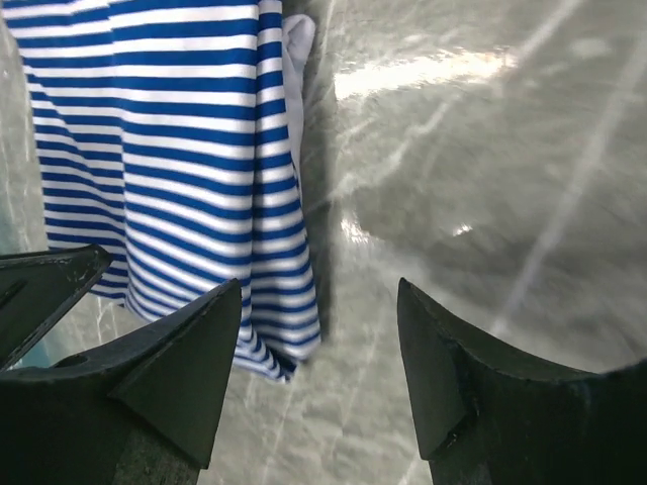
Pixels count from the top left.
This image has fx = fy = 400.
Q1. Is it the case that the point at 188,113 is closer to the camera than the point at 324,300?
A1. Yes

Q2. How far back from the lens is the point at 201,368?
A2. 10.4cm

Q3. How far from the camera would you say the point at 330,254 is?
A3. 18.1cm

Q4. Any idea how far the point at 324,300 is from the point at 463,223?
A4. 8.0cm

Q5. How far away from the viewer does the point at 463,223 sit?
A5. 14.2cm

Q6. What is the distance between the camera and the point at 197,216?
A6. 16.5cm

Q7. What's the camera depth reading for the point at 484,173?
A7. 13.2cm

